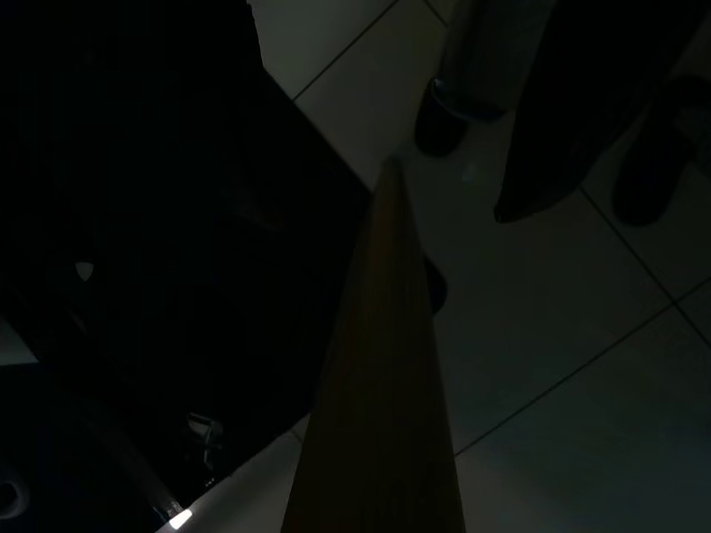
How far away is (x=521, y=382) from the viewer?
0.681 metres

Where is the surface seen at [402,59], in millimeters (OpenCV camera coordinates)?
(69, -295, 615)

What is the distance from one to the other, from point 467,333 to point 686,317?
30.9cm

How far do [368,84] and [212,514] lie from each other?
772mm

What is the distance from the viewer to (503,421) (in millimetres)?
696

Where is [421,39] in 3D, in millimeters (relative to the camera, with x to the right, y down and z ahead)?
(95, -320, 608)

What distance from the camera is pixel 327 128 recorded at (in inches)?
25.11

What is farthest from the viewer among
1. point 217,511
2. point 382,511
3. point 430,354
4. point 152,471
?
point 217,511

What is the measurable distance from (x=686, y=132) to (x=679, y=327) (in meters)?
0.271

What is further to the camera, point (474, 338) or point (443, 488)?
point (474, 338)

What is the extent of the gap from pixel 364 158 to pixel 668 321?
499 millimetres

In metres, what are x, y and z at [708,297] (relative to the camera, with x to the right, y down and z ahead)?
(0.503, 0.038, 0.617)

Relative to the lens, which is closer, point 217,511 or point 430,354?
point 430,354

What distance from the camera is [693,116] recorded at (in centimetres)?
57.2

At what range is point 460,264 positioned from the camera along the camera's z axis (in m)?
0.660

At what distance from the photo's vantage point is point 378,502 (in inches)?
3.62

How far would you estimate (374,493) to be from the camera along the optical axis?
94mm

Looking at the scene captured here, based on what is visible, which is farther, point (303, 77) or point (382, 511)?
point (303, 77)

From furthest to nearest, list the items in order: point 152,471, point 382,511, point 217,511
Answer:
point 217,511 > point 152,471 > point 382,511

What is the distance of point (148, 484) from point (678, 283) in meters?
0.794

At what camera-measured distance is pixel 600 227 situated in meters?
0.622

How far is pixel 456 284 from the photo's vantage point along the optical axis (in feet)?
2.188

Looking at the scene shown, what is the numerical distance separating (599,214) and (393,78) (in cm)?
34.8
